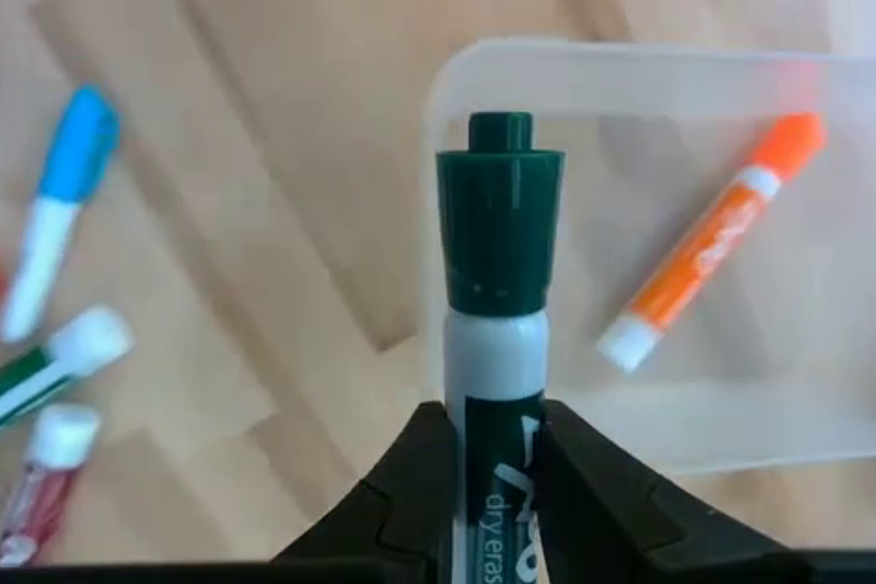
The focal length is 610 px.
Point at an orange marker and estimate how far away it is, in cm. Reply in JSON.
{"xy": [708, 243], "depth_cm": 23.6}
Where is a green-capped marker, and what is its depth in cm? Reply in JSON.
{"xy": [499, 187], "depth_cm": 8.2}
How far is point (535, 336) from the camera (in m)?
0.091
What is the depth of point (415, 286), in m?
0.230
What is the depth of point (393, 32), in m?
0.211
